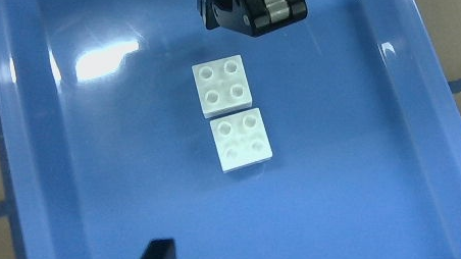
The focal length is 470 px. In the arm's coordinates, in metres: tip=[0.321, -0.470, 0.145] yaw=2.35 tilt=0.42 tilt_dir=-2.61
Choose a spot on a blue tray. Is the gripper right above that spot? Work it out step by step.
Blue tray: pixel (347, 227)
Going straight down, the gripper lands at: (278, 234)
Error right in the picture ≈ 0.045 m
Error up in the picture ≈ 0.004 m
Picture right, in the arm's axes = (cos(yaw), sin(yaw)) = (cos(2.35), sin(2.35)) = (-0.703, 0.711)
Picture up, in the arm's axes = (-sin(yaw), cos(yaw)) = (-0.711, -0.703)
Move = error right * picture right + error up * picture up = 0.045 * (-0.703, 0.711) + 0.004 * (-0.711, -0.703) = (-0.034, 0.029) m
Goal = tip + move = (0.321, -0.470) + (-0.034, 0.029) = (0.287, -0.441) m
Distance to move = sqrt((-0.034)^2 + 0.029^2) = 0.045 m
Lined up (within 0.02 m)? 0.045 >= 0.02, so no
